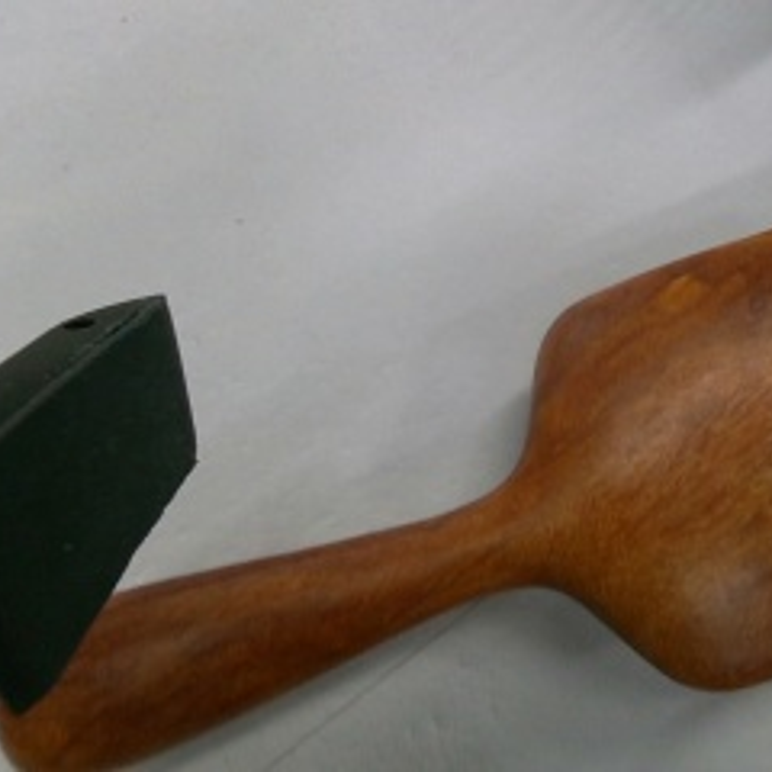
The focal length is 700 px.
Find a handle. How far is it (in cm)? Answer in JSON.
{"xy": [204, 641], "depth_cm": 12.5}
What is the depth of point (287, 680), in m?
0.129
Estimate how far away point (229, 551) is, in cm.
14.8
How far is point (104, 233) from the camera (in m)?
0.159
